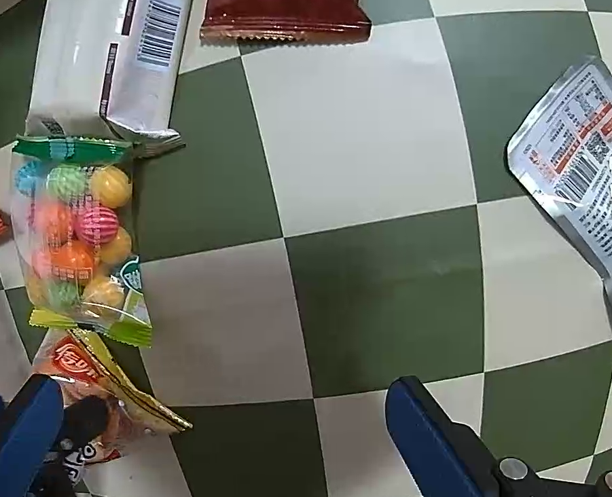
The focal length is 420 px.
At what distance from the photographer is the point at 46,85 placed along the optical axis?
0.122m

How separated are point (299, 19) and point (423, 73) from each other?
1.82 inches

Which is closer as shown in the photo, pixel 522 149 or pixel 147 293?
pixel 522 149

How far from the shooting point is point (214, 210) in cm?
15.0

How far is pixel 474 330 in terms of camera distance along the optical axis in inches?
5.82

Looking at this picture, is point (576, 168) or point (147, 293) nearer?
point (576, 168)

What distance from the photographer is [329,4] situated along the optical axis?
0.417 feet

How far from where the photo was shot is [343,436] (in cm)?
16.2

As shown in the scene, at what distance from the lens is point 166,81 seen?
0.457ft

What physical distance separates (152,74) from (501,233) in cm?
13.7

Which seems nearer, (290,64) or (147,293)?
(290,64)

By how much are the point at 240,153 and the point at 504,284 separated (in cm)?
10.8

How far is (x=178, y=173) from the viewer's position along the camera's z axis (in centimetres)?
14.8

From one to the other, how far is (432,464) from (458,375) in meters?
0.077

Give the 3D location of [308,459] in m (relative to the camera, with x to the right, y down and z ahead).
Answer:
(0.004, 0.091, 0.166)

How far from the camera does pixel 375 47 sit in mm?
133

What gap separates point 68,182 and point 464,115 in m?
0.146

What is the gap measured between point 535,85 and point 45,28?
0.592 ft

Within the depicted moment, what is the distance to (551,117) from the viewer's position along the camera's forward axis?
5.11 inches

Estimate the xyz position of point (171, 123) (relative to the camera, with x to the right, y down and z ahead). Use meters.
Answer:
(-0.048, -0.047, 0.145)

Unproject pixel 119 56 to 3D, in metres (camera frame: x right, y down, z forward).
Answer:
(-0.062, -0.068, 0.124)
